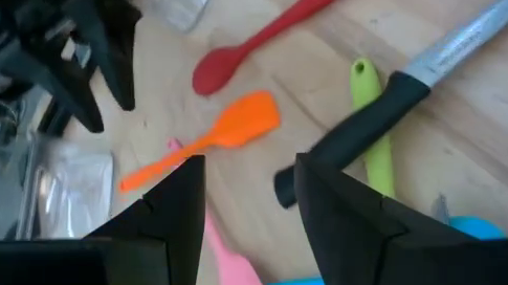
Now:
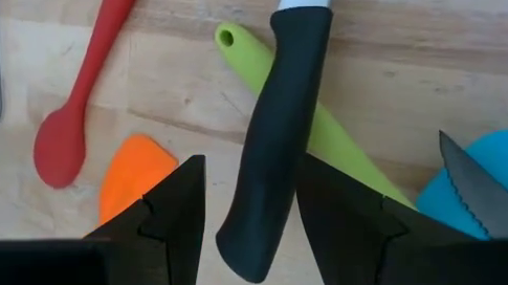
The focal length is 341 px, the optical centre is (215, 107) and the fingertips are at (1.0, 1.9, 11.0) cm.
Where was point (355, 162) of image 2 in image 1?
[380, 184]
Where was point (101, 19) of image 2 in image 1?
[291, 10]
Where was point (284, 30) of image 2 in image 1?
[392, 85]
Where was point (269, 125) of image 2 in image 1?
[345, 130]
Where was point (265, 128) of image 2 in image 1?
[341, 130]
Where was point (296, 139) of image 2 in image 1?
[356, 150]
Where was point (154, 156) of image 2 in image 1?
[269, 111]
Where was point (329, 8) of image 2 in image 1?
[430, 89]
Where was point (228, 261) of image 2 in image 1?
[275, 185]
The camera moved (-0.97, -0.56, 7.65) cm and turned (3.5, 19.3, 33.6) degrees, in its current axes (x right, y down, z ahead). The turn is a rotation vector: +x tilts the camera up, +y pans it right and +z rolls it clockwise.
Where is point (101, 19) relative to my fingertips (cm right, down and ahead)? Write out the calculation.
In image 1: (291, 10)
Lens distortion: small, but there's too little parallax to triangulate reliably
Depth by eye ≈ 18.6 cm
Right of the camera = (x − centre x) × depth ÷ focal length = (101 − 215) × 18.6 ÷ 341 = -6.2 cm
Down from the camera = (y − centre y) × depth ÷ focal length = (19 − 107) × 18.6 ÷ 341 = -4.8 cm
Offset = (right, down, depth) − fingertips = (-6.2, -4.8, 18.6) − (1.0, 1.9, 11.0) = (-7.2, -6.7, 7.6) cm
Between the fingers? no
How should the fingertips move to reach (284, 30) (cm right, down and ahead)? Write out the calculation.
In image 1: (392, 85)
Lens distortion: small
Corrected for the turn = (392, 85) rotated by (-3.5, -19.3, -33.6) degrees = (238, 52)
Disparity in x = 238 − 284 = -46 px
Pixels from centre = 238 − 215 = 23 px
Depth = (focal length × move right − pixels from centre × move ahead) ÷ disparity = (341 × (-0.97) − 23 × 7.65) ÷ (-46) = (-330.77 − 175.95) ÷ (-46) = -506.72 ÷ (-46) = 11.0 cm
Right of the camera = (x − centre x) × depth ÷ focal length = (284 − 215) × 11.0 ÷ 341 = 2.2 cm
Down from the camera = (y − centre y) × depth ÷ focal length = (30 − 107) × 11.0 ÷ 341 = -2.5 cm
Offset = (right, down, depth) − fingertips = (2.2, -2.5, 11.0) − (1.0, 1.9, 11.0) = (1.2, -4.4, 0.0) cm
Between the fingers? no
